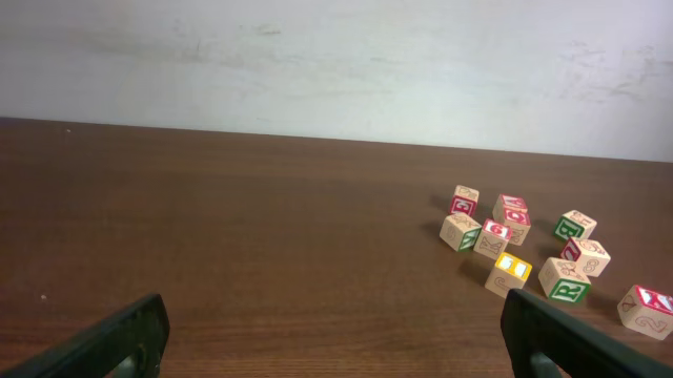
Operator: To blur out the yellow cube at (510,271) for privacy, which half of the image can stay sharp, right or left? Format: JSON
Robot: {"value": "left"}
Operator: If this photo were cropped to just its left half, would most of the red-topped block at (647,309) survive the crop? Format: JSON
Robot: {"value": "no"}
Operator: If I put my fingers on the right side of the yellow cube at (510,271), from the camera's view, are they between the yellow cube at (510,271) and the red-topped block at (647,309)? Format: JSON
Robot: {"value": "yes"}
